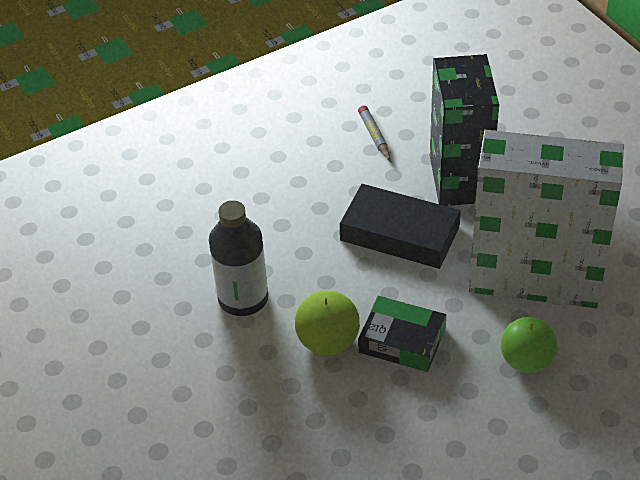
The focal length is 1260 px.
The marker seen at (374, 131) sits 5.6 ft from the camera.
Between the spot at (446, 228) and the spot at (350, 38), the greater distance from the camera belongs to the spot at (350, 38).
Measured in 3D, the distance from the marker seen at (374, 131) to the box seen at (400, 225) is 0.6 ft.
The box seen at (400, 225) sits 5.1 ft from the camera.
The distance from the camera to the bottle seen at (238, 261) is 4.7 ft.
